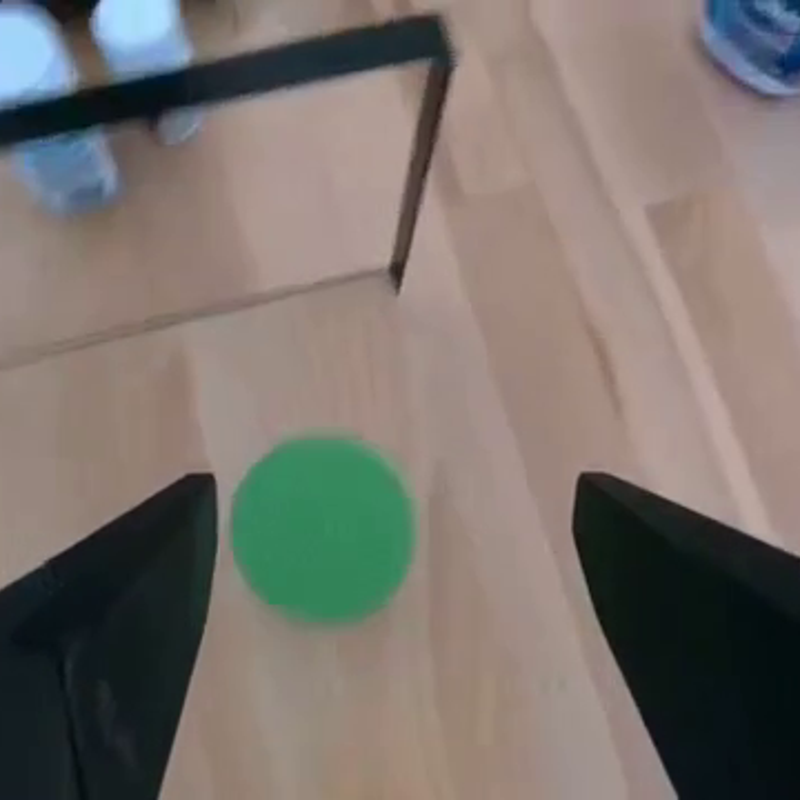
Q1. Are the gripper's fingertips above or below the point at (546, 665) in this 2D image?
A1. Above

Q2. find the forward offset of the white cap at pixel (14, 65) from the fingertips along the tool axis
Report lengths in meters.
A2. 0.211 m

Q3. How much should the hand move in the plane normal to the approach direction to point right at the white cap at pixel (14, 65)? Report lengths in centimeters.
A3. Left by 13.1 cm, then up by 7.9 cm

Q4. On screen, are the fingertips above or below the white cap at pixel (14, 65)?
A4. Below

